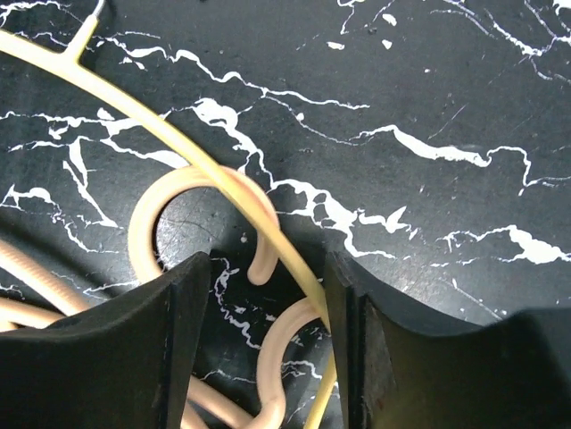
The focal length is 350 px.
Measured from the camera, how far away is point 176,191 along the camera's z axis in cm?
15.6

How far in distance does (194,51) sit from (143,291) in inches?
4.48

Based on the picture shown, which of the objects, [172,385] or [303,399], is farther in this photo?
[303,399]

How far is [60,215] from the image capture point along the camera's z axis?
0.155 meters

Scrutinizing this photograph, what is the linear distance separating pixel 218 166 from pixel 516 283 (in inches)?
5.91

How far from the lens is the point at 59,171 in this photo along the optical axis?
0.155 meters

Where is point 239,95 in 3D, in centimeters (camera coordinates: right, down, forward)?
(-2.1, -5.5, 15.9)

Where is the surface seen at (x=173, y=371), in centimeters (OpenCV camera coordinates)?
(-3.0, 4.1, 9.3)

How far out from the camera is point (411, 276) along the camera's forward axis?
163 millimetres

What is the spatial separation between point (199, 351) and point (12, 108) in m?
0.136

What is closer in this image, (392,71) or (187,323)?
(187,323)

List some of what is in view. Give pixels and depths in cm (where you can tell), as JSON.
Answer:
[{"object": "tan hook", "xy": [183, 181], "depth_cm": 15.5}, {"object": "yellow hanger", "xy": [117, 94]}]

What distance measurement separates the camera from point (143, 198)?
0.154 meters

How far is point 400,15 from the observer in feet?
0.533

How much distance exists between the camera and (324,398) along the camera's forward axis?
6.20 inches

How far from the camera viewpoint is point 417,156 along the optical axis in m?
0.163

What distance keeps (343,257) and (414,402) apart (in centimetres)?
7.3
